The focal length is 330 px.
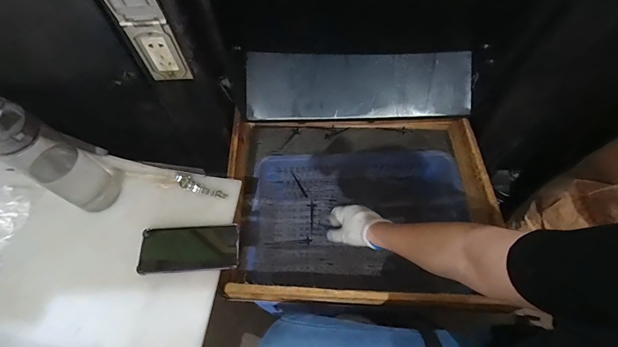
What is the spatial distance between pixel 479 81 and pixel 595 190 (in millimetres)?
310

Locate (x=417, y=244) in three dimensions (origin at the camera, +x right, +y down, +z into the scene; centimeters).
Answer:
(15.9, 10.4, 48.6)

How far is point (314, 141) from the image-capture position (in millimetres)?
821

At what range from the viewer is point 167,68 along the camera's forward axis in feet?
1.837

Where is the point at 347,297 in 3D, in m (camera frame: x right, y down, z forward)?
(0.067, 0.214, 0.574)

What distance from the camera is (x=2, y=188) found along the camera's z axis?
1.803 feet

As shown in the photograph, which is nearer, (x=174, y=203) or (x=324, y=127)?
(x=174, y=203)

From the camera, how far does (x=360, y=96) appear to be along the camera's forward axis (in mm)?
731

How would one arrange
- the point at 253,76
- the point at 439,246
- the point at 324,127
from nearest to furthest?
the point at 439,246
the point at 253,76
the point at 324,127

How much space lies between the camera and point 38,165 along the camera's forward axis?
1.573 ft

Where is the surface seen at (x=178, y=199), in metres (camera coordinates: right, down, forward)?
(-0.230, 0.046, 0.585)

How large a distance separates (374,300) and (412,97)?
1.419 ft

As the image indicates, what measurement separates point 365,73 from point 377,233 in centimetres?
35.9

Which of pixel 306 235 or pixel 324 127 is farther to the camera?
pixel 324 127

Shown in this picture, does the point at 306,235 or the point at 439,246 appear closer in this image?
the point at 439,246

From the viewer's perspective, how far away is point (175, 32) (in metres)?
0.508

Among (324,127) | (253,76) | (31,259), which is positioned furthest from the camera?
(324,127)

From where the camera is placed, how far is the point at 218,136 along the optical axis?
73.2cm

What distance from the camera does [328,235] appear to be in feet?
2.274

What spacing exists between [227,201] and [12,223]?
363 millimetres

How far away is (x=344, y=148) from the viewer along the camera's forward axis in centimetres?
82.0

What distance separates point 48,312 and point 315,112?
1.904 ft

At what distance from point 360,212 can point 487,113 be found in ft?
1.276
